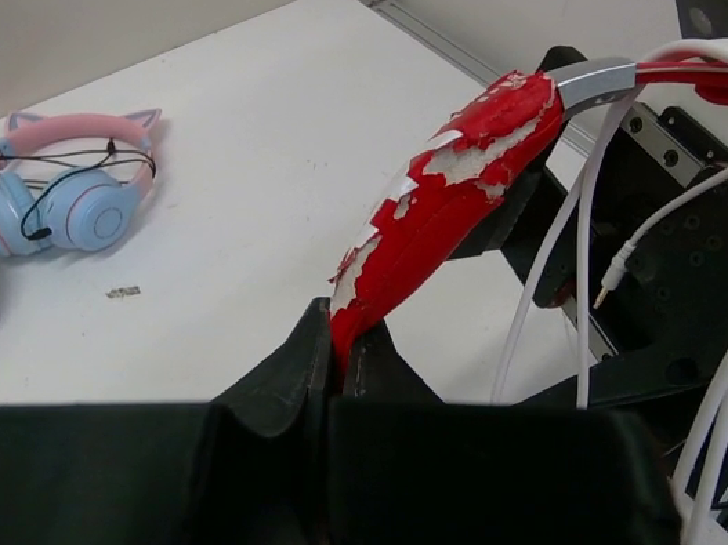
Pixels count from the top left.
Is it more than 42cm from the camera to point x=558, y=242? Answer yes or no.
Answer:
No
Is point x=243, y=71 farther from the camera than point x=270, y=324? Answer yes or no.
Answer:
Yes
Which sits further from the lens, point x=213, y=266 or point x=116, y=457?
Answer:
Point x=213, y=266
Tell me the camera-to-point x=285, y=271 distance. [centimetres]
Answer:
56.8cm
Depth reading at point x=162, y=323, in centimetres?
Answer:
52.3cm
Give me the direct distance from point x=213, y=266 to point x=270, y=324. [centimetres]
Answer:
9.0cm
